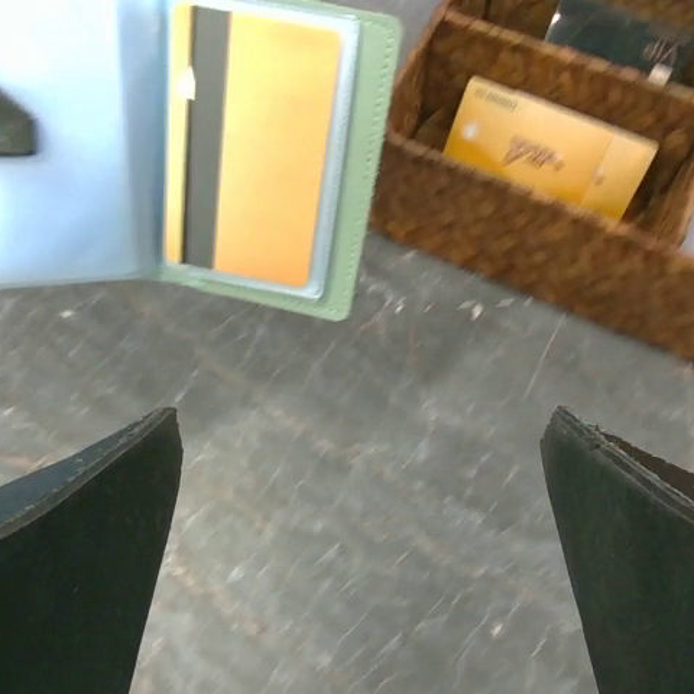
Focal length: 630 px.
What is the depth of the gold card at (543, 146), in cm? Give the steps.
Real size ≈ 10.9 cm
Opposite edges: (457, 115), (639, 181)
Apparent size = √((639 − 457)² + (181 − 115)²) = 194 px
Depth = focal length × real size / apparent size = 630 × 10.9 / 194 = 35.4 cm
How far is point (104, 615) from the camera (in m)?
0.105
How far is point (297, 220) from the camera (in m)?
0.215
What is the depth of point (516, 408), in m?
0.321
